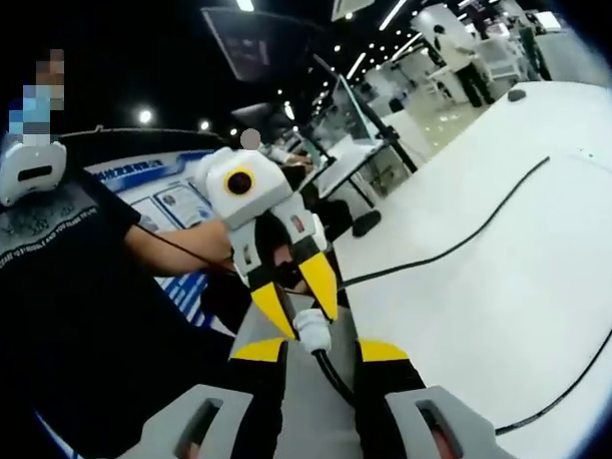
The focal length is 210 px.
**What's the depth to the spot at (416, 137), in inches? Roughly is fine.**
Approximately 70in.

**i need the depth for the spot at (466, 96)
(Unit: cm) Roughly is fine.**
Somewhere near 234cm.

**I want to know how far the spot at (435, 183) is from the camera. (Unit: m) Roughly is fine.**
Around 0.48m.

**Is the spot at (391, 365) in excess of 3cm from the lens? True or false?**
true

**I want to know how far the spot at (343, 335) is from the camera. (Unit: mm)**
359mm or so.

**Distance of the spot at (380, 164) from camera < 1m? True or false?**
false

